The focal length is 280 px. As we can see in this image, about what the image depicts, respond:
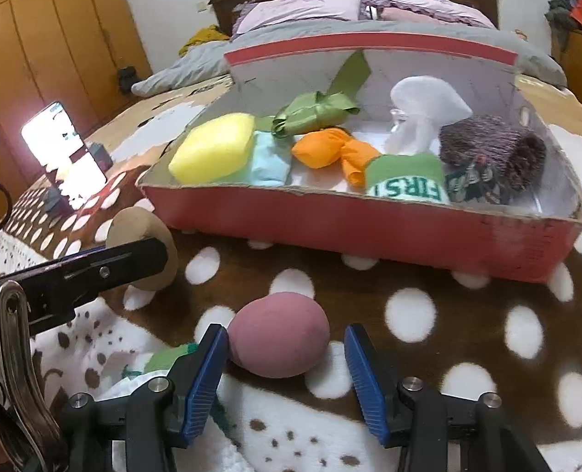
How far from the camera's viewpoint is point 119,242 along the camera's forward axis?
5.19 inches

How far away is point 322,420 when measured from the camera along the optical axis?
99mm

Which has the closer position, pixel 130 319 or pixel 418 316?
pixel 418 316

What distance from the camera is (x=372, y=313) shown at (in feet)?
0.429

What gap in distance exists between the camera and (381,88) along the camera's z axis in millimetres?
222

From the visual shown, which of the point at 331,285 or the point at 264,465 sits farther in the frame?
the point at 331,285

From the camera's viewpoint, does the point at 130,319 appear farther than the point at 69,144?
No

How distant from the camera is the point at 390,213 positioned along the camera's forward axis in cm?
11.9

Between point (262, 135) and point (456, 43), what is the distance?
181 mm

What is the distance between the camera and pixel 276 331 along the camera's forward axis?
0.340ft

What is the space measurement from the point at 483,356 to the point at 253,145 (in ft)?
0.645

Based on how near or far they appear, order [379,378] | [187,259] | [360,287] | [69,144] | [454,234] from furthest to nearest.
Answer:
[69,144] → [187,259] → [360,287] → [454,234] → [379,378]

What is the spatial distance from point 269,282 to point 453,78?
8.73 inches

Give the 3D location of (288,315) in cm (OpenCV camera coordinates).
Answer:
(-0.1, 3.1, 10.7)

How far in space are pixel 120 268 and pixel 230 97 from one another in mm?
219

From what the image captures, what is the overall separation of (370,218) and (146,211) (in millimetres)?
115

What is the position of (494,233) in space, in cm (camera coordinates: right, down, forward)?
(9.0, -0.3, 10.2)

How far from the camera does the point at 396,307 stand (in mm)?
129

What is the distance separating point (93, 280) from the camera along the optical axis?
0.092m

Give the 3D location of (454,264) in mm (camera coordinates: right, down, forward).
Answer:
(85, 14, 129)

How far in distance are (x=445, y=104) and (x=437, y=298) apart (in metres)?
0.123

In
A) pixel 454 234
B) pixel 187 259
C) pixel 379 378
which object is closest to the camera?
pixel 379 378

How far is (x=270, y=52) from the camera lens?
22.5 centimetres
